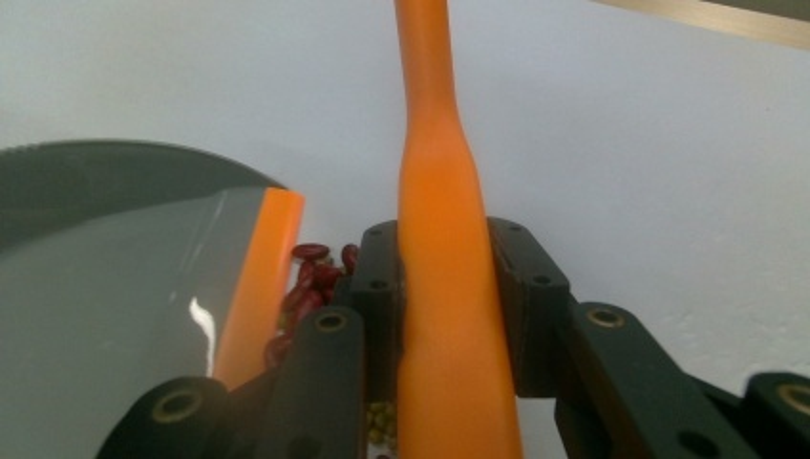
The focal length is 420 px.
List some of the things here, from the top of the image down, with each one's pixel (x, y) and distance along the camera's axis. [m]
- red bean: [308, 251]; 0.170 m
- red bean: [350, 253]; 0.170 m
- gray bowl: [121, 262]; 0.167 m
- red bean: [306, 274]; 0.162 m
- red bean: [325, 276]; 0.161 m
- red bean: [295, 297]; 0.155 m

